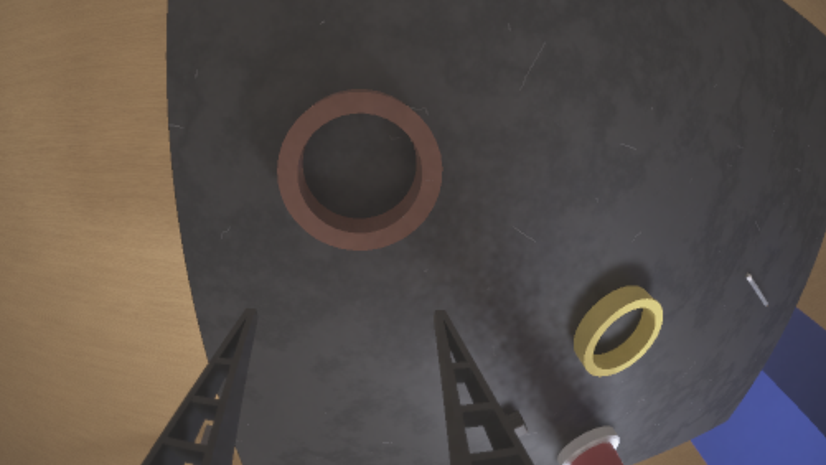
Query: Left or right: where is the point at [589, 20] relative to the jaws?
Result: Right
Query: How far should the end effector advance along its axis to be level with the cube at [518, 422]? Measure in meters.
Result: 0.057m
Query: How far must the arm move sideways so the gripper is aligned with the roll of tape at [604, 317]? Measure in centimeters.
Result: Right by 21.5cm
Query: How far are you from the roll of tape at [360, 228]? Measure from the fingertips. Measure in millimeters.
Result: 115mm
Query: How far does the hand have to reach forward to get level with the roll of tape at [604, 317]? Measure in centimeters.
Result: 8.9cm
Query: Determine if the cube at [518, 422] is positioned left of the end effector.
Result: No
